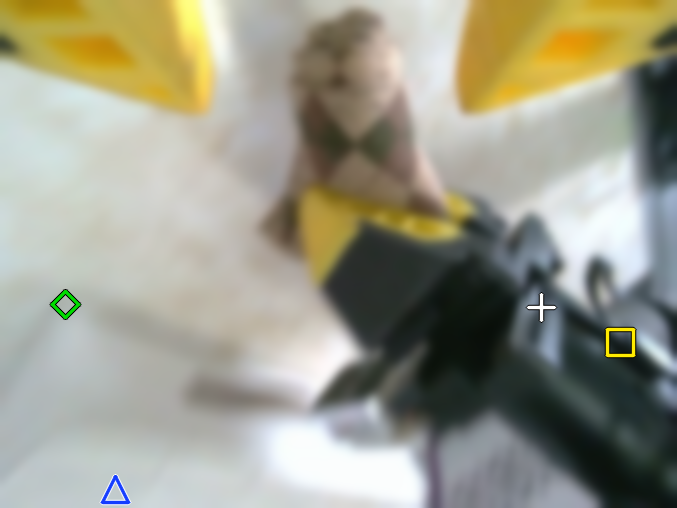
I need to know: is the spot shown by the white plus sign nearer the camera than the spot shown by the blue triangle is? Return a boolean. true
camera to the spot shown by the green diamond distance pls ~26.6 centimeters
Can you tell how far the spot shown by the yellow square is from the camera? ~14.7 centimeters
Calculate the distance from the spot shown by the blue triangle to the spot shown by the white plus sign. ~25.8 centimeters
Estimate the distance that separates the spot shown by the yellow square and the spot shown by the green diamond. ~30.1 centimeters
